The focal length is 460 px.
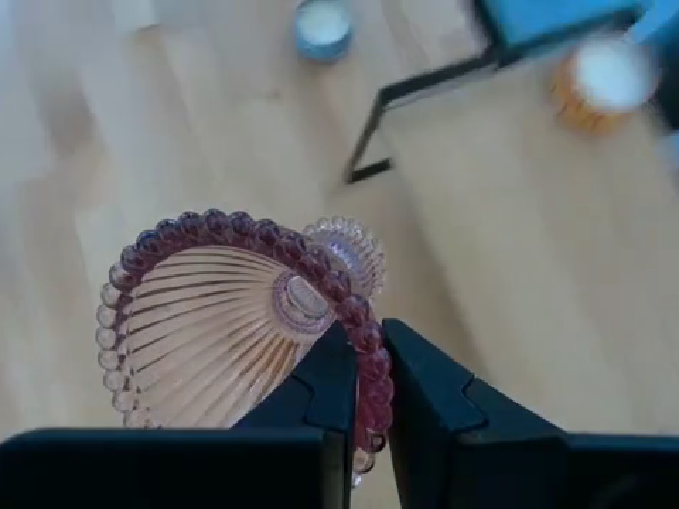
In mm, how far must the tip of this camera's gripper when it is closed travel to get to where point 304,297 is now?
26

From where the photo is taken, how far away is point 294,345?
130 millimetres

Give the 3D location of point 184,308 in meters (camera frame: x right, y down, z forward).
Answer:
(-0.042, 0.015, 0.121)

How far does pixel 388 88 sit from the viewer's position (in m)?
0.30

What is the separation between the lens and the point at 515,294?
1.029ft

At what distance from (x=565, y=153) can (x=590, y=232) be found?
0.06 m

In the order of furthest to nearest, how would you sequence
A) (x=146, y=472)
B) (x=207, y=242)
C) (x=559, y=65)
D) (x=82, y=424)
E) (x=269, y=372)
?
(x=82, y=424) → (x=559, y=65) → (x=269, y=372) → (x=207, y=242) → (x=146, y=472)

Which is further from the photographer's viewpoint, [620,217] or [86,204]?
[86,204]

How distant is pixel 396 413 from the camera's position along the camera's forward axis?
8.3 centimetres

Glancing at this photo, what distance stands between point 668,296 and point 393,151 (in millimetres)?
217

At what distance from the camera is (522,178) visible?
0.33 metres

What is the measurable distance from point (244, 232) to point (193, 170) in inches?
15.50

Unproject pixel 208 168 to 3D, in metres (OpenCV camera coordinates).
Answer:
(-0.133, -0.086, 0.458)

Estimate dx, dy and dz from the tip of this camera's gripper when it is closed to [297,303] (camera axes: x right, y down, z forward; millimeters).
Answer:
(-18, -6, 20)

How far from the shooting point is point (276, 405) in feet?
0.21

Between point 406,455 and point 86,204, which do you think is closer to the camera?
point 406,455

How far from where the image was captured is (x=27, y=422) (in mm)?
398

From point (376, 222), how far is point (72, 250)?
298mm

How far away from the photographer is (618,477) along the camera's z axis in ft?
0.12

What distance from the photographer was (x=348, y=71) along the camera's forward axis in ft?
1.62

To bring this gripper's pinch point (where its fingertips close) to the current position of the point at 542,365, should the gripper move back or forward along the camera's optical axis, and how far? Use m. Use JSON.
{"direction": "forward", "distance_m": 0.197}

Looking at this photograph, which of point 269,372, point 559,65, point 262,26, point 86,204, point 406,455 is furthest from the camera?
point 262,26

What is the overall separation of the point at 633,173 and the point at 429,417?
0.35 metres

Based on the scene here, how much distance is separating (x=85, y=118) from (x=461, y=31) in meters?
0.41

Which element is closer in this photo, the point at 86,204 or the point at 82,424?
the point at 82,424

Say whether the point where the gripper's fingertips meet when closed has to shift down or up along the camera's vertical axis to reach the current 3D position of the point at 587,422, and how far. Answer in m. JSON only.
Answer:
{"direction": "down", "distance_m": 0.090}

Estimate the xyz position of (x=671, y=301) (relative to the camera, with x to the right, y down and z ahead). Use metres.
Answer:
(0.231, 0.033, 0.325)
